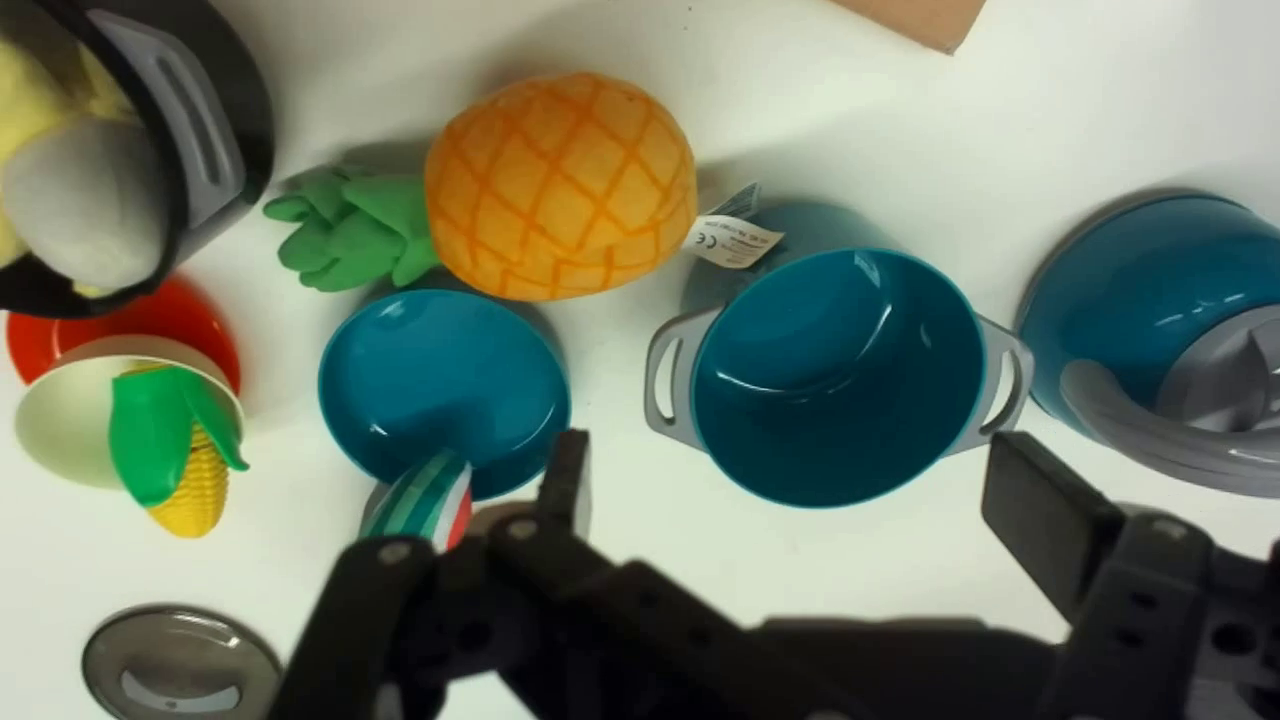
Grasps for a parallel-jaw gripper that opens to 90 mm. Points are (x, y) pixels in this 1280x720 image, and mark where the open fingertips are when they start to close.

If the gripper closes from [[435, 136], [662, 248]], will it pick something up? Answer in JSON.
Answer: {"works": false, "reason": "slips"}

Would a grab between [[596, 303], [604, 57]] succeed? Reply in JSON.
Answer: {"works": true}

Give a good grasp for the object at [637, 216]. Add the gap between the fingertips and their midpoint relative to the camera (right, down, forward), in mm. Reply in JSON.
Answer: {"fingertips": [[537, 62], [567, 308]], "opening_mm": 90, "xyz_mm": [-33, -61, 267]}

